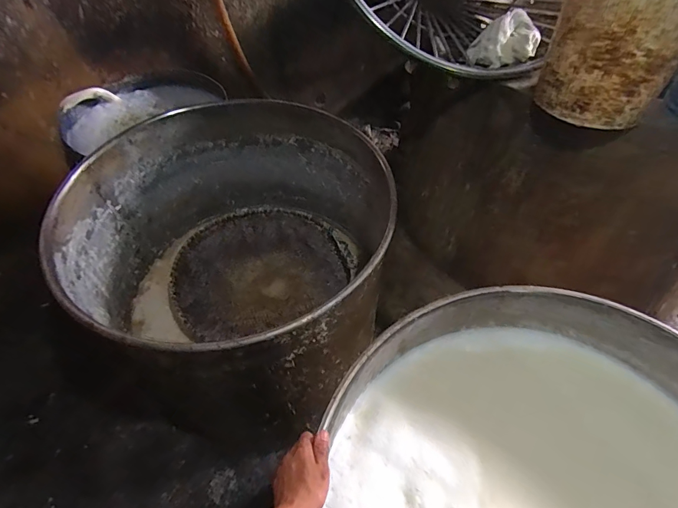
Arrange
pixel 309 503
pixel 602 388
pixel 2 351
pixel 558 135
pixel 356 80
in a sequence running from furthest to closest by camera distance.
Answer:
pixel 356 80 > pixel 2 351 > pixel 558 135 > pixel 602 388 > pixel 309 503

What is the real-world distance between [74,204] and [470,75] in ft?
3.528

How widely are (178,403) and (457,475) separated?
100.7 centimetres

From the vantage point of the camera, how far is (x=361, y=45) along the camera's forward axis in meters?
2.335

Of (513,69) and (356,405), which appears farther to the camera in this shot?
(513,69)

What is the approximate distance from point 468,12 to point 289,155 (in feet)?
2.713

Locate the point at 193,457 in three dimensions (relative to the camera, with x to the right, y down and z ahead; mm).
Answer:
(-467, 652, 1293)

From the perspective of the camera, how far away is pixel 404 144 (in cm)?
165.2

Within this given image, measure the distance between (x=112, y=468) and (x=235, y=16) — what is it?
1.953 meters

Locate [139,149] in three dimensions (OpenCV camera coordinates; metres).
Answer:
(-0.567, -0.297, 1.147)

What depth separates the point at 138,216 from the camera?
1248 mm

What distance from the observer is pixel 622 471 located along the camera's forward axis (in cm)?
67.1

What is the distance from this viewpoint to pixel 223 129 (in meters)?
1.280

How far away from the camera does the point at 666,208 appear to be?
3.603 ft

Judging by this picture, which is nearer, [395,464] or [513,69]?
[395,464]

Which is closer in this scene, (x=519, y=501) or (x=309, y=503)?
(x=309, y=503)

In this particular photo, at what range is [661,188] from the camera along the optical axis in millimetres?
1064

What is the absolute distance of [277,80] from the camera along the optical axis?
2238 mm

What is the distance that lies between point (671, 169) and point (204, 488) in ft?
5.184

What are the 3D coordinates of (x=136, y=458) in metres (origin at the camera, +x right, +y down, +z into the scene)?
(-0.649, 0.656, 1.294)

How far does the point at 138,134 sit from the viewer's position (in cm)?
111.8

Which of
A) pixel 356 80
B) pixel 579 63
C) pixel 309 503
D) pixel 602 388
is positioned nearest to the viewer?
pixel 309 503

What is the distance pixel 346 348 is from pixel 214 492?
0.675 metres
